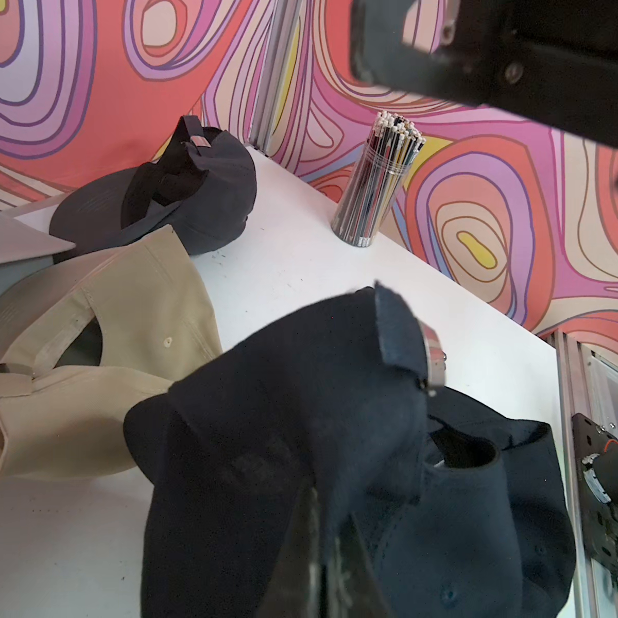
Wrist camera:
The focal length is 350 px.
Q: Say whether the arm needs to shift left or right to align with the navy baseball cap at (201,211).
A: left
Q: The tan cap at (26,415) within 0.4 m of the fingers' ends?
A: yes
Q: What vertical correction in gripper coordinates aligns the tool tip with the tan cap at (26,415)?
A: down by 42 mm
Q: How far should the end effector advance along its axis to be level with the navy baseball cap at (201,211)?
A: 295 mm
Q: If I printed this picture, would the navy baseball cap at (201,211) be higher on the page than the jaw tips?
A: yes
